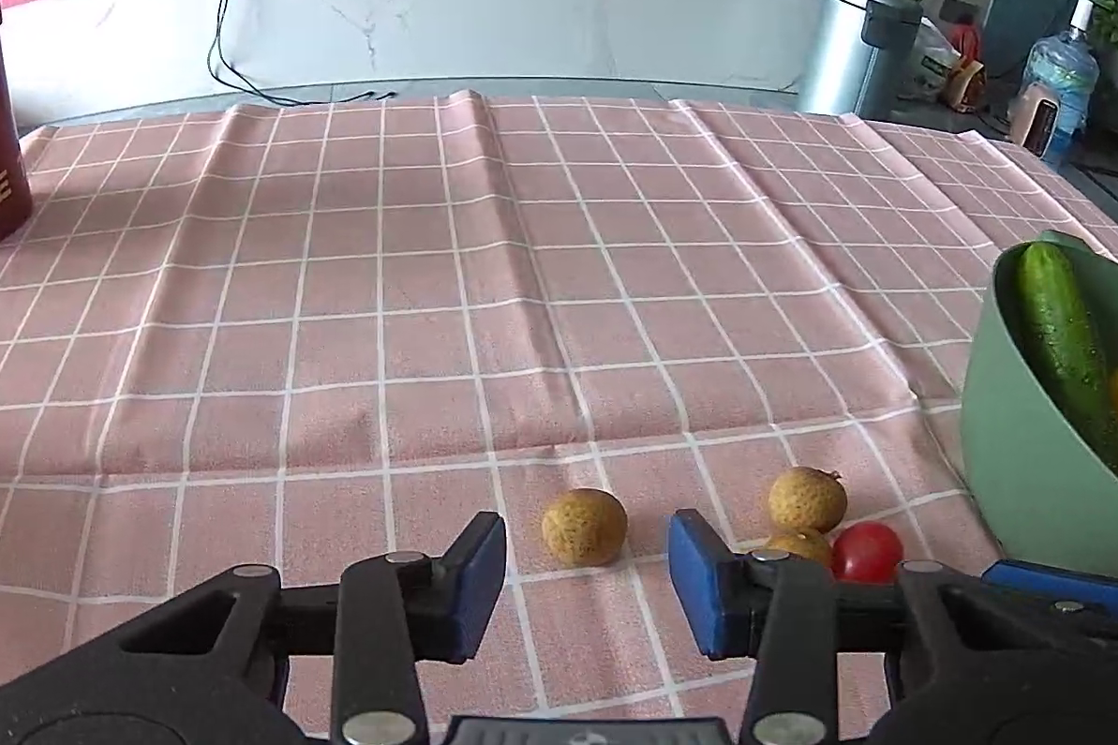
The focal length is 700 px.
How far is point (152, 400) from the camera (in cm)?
24.4
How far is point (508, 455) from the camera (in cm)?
25.4
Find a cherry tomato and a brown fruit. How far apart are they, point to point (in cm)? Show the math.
Cherry tomato: at (866, 553), depth: about 21.6 cm
Brown fruit: at (585, 523), depth: about 21.3 cm
Gap across the image: about 9.5 cm
Depth gap = 21.6 - 21.3 = 0.3 cm
Total distance = sqrt(gap across the image^2 + depth gap^2) = sqrt(9.5^2 + 0.3^2) = 9.5 cm
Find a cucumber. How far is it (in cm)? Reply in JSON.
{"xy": [1064, 350], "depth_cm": 24.1}
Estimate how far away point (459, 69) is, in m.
1.561
